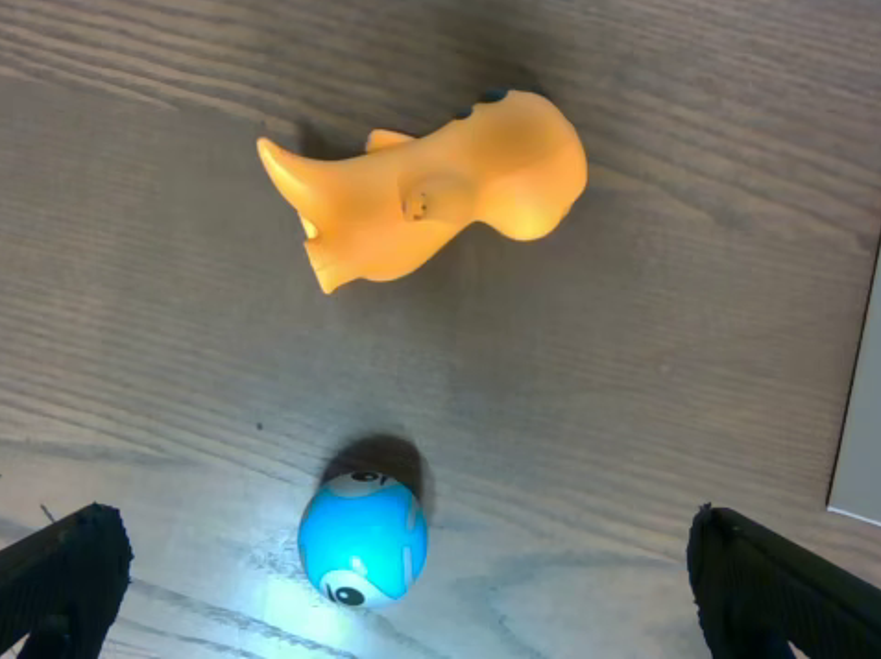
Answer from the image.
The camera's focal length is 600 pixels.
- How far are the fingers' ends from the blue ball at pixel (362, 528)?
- 165 mm
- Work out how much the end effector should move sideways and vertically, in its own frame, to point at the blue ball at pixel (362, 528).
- 16 mm to the left / 115 mm down
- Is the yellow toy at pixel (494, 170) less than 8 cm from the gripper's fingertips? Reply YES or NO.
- NO
